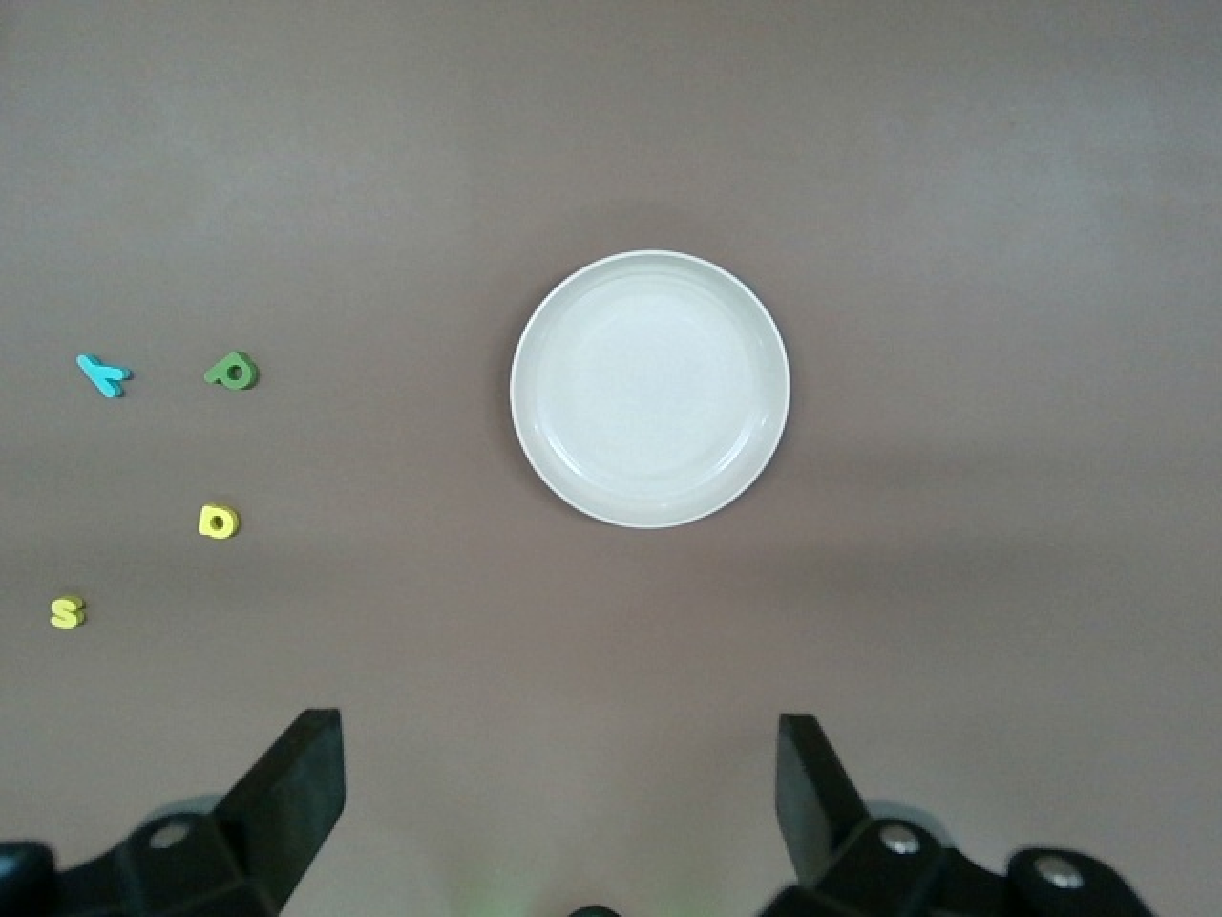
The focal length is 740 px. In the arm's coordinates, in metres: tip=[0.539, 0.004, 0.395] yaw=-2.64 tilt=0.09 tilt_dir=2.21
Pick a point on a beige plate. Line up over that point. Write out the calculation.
Beige plate: pixel (650, 388)
Going straight down, the gripper lands at: (589, 433)
Gap right in the picture: about 0.045 m
Gap up in the picture: about 0.032 m
Picture right, in the arm's axes = (cos(yaw), sin(yaw)) = (cos(-2.64), sin(-2.64)) = (-0.877, -0.481)
Picture up, in the arm's axes = (-sin(yaw), cos(yaw)) = (0.481, -0.877)
Move = gap right * picture right + gap up * picture up = 0.045 * (-0.877, -0.481) + 0.032 * (0.481, -0.877) = (-0.024, -0.050) m
Goal = tip + move = (0.539, 0.004) + (-0.024, -0.050) = (0.515, -0.046) m
Distance to move = sqrt((-0.024)^2 + (-0.050)^2) = 0.055 m
Lined up to begin with (within 0.02 m)? 0.055 >= 0.02, so no
